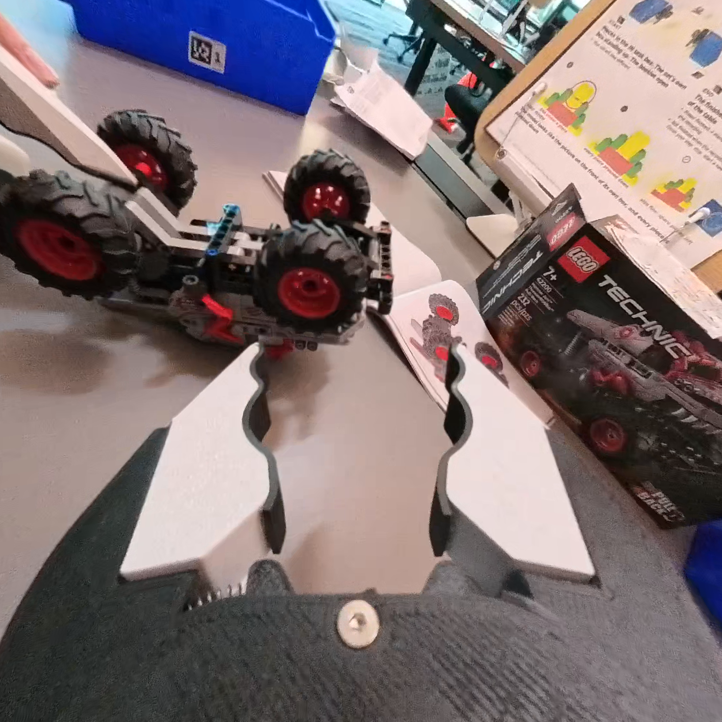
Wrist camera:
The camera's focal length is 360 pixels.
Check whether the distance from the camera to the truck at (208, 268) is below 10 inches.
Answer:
yes
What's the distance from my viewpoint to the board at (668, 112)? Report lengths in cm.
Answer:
The depth is 38.4 centimetres.
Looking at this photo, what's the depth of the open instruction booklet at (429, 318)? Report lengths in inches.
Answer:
Around 14.0 inches.
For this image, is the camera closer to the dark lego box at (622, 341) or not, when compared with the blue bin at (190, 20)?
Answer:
yes
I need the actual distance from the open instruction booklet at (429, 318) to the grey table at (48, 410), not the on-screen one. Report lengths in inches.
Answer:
About 11.7 inches.
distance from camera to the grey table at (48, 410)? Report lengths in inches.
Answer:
The depth is 7.5 inches.
